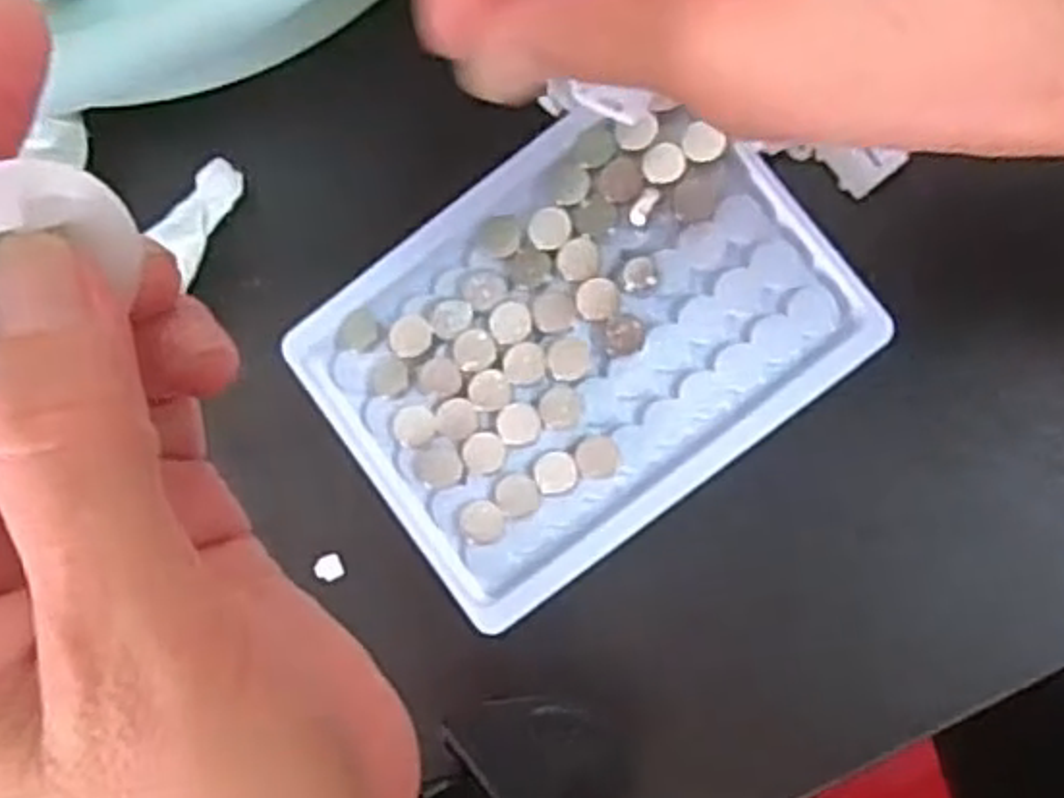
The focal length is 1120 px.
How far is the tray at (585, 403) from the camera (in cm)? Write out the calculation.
Edge pixels: (377, 494), (784, 184)
Actual size ≈ 13.3 cm
Apparent size = sqrt((784 - 377)^2 + (494 - 184)^2) = 512 px
Depth = focal length * actual size / apparent size = 1120 * 13.3 / 512 = 29.1 cm
